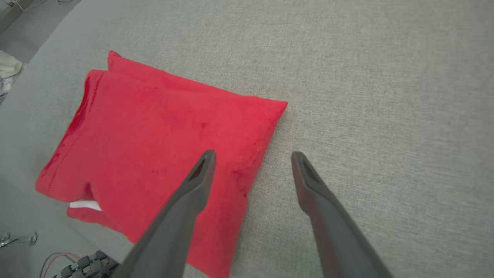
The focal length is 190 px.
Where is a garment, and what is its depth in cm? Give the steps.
Location: (154, 139)
Opposite edges: (128, 239), (183, 78)
Size in pixels = sqrt((183 - 128)^2 + (239 - 78)^2) = 170 px
True size: about 15.9 cm
Depth = focal length * true size / size in pixels = 190 * 15.9 / 170 = 17.8 cm
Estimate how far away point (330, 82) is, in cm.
17.4
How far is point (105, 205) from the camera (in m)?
0.158
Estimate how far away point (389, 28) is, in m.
0.179
